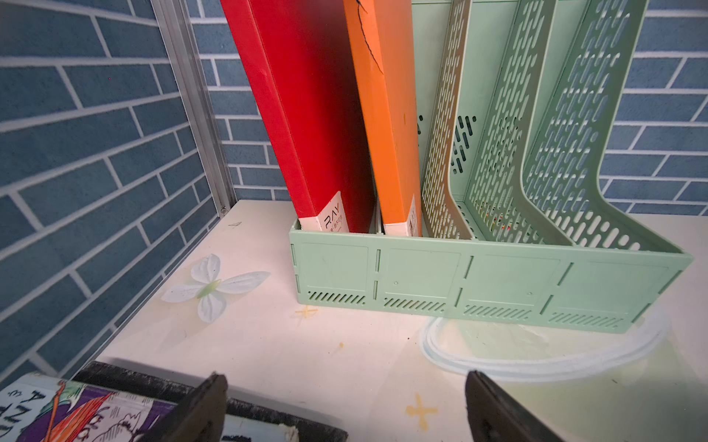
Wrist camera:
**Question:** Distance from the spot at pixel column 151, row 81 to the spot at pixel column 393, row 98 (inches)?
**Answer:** About 14.1 inches apart.

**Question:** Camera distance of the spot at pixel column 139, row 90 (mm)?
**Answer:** It's 325 millimeters away.

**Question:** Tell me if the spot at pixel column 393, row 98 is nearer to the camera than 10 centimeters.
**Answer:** No.

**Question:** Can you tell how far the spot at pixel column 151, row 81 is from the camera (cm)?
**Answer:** Maybe 34.2 centimeters.

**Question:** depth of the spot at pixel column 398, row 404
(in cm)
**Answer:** 19.3 centimeters or so.

